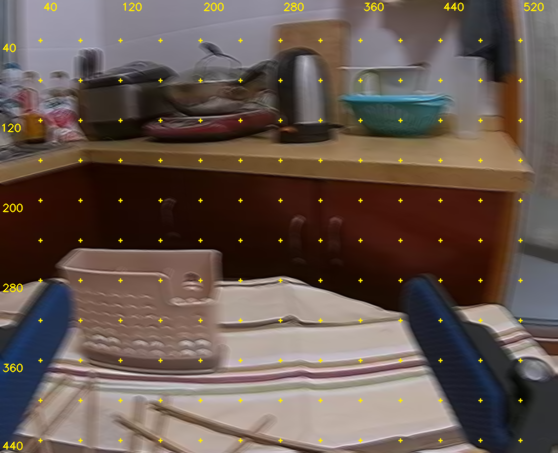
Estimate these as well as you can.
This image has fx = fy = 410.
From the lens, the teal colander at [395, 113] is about 972 millimetres away.
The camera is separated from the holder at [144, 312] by 449 millimetres.
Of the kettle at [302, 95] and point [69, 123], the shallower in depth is the kettle at [302, 95].
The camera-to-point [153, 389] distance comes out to 449 millimetres.
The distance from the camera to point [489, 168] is 648 millimetres.
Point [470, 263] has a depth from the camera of 729 millimetres.
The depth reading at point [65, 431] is 367 millimetres.
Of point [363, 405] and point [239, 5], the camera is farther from point [239, 5].
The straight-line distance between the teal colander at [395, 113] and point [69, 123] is 1081 millimetres.
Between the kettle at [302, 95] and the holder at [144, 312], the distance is 669 millimetres.
